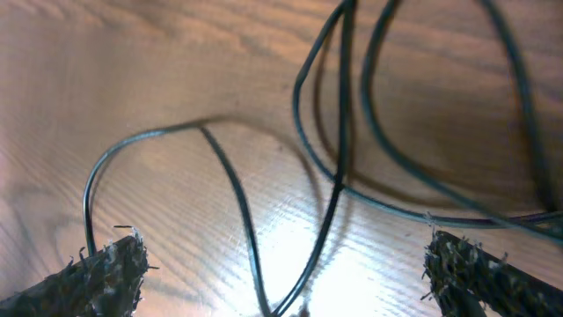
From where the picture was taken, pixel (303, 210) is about 0.181 m away.
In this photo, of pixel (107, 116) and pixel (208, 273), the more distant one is pixel (107, 116).
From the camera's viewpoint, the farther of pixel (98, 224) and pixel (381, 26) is pixel (98, 224).
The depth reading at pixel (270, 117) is 0.196 m.
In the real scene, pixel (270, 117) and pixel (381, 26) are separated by 0.088 m, point to point.
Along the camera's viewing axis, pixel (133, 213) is 0.247 m out.
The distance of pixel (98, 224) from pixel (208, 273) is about 0.133 m.
